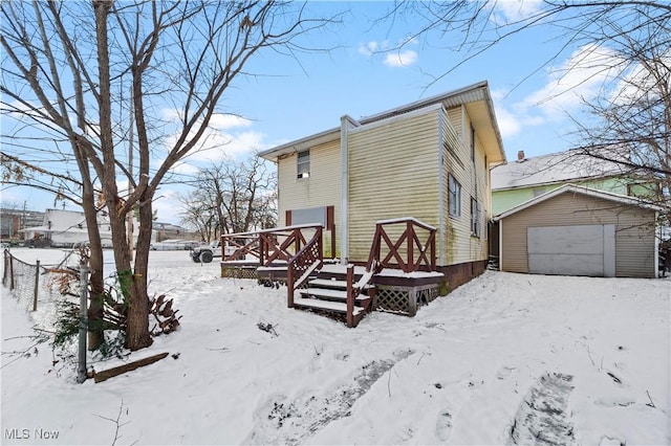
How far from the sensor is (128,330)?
3.74 m

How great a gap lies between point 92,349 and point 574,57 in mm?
5776

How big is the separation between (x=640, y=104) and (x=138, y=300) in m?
5.59

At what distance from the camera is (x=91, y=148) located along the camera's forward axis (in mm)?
3533

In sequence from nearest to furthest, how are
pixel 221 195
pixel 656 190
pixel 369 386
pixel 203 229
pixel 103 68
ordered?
pixel 369 386, pixel 103 68, pixel 656 190, pixel 221 195, pixel 203 229

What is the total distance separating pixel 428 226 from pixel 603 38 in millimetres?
4725

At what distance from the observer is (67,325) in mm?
3479

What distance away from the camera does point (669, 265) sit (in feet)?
40.2

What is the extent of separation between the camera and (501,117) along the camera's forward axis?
9.77 feet

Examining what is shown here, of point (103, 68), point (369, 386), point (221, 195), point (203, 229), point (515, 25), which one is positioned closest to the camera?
point (515, 25)

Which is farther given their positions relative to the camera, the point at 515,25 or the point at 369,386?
the point at 369,386

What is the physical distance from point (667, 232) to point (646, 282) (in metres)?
2.72

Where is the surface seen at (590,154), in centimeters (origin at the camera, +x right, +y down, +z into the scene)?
(230, -62, 266)

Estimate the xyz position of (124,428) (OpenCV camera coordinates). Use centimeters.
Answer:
(-172, 168, 240)

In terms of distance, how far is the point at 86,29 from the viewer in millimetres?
3811

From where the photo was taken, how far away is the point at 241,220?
26891 millimetres

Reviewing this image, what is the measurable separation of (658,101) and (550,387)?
8.84 feet

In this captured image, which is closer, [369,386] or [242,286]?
[369,386]

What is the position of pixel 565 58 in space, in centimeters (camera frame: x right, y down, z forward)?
(175, -126, 224)

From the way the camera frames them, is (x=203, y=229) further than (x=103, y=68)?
Yes

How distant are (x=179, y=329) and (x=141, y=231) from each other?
157 cm

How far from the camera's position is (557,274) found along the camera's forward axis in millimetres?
12312

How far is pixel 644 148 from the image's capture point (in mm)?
3041
